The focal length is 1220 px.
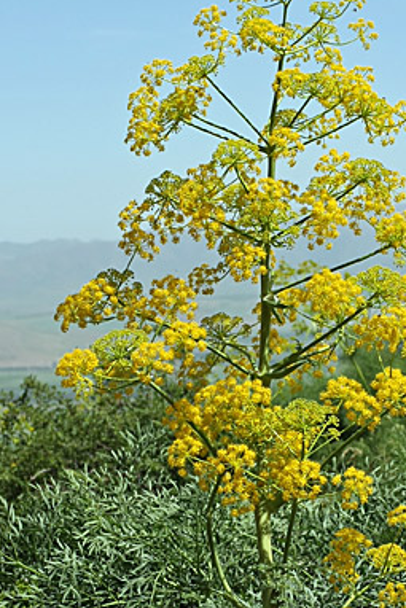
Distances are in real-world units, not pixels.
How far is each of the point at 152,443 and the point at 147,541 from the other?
6.93 feet

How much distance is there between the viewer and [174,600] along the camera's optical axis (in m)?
4.96

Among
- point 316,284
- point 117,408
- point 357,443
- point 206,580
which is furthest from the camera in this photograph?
point 117,408

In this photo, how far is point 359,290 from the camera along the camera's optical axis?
12.9 ft

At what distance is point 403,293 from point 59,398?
6.92m

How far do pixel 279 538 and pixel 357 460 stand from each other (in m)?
2.85

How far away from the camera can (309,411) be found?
3.90 m

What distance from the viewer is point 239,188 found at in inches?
161

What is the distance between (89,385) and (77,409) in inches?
245

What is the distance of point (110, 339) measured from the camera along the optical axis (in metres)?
3.97

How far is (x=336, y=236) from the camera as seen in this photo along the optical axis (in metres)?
3.90

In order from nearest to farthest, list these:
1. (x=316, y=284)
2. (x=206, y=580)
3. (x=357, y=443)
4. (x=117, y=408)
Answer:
(x=316, y=284), (x=206, y=580), (x=357, y=443), (x=117, y=408)

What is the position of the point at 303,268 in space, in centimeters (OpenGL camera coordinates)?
(34, 12, -413)

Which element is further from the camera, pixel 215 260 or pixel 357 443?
pixel 357 443

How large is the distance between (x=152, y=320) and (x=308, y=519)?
179 cm

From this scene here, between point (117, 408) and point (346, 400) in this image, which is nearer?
point (346, 400)

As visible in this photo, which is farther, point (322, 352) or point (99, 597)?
point (99, 597)

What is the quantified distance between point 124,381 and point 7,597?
53.9 inches

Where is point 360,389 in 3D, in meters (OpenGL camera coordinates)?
(0.51, -0.28, -3.94)

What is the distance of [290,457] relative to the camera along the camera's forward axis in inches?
152

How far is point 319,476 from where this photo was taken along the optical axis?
3807 mm

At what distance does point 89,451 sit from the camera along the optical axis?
31.9ft

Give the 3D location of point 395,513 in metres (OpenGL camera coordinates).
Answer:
(0.66, -0.72, -4.12)
